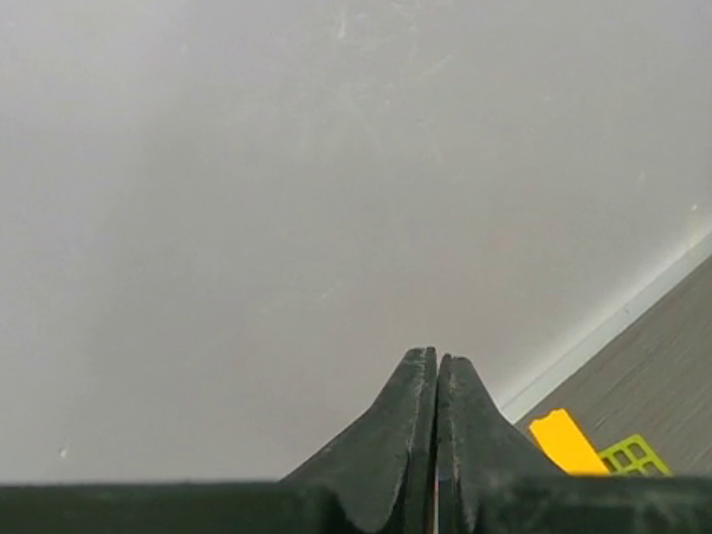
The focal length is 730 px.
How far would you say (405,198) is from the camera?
52.8cm

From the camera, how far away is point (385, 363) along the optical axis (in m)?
0.580

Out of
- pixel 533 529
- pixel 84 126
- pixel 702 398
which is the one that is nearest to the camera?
pixel 533 529

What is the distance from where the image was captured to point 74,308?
0.442 meters

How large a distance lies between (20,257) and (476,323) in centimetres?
34.9

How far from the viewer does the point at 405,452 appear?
8.8 centimetres

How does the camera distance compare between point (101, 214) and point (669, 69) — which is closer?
point (101, 214)

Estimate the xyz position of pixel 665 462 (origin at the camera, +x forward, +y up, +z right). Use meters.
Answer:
(0.559, -0.159, 0.252)

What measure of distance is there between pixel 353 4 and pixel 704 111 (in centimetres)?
39.1

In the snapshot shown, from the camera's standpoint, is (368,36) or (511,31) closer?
(368,36)

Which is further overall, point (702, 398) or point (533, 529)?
point (702, 398)

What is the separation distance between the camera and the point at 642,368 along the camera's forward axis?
633 mm

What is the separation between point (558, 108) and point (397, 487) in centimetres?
53.4

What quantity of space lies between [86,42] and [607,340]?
508mm

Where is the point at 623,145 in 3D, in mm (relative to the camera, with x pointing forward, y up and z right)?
(621, 108, 238)

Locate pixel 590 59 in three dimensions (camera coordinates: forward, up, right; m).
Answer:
(0.561, 0.166, 0.187)

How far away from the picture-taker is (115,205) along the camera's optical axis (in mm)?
430

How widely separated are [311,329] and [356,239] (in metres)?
0.074

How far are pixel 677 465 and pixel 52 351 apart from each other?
18.12 inches

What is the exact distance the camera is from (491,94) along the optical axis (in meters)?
0.528

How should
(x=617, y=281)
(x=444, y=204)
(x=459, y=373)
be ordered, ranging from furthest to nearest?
(x=617, y=281)
(x=444, y=204)
(x=459, y=373)

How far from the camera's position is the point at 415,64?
48.8cm

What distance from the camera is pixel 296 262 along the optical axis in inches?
19.80
